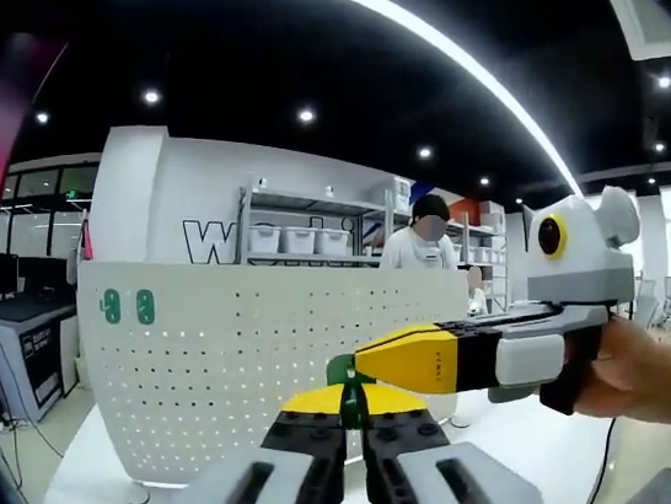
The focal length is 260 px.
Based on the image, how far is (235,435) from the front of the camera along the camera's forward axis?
29.3cm

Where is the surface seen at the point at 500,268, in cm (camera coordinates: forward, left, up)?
(424.5, -315.2, -29.1)

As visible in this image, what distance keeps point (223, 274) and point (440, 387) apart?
0.291 m

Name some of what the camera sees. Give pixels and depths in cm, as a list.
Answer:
- white perforated mounting plate (256, 354): 32.3 cm

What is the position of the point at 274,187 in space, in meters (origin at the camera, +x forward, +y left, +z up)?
(2.876, 0.702, 0.743)

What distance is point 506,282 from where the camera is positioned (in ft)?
13.950

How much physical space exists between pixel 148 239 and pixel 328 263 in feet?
6.717

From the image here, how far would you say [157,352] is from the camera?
0.263 meters

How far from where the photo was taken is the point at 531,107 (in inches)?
81.83

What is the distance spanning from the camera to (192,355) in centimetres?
28.4

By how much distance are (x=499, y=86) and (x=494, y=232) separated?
3.205m

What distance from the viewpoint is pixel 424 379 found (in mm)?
97

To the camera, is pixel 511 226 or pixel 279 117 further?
pixel 511 226

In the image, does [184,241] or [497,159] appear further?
[497,159]

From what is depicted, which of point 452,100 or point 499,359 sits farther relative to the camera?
point 452,100

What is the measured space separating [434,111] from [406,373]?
329.4cm

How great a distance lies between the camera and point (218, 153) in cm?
258.8

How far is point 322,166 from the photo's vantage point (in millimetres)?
3205
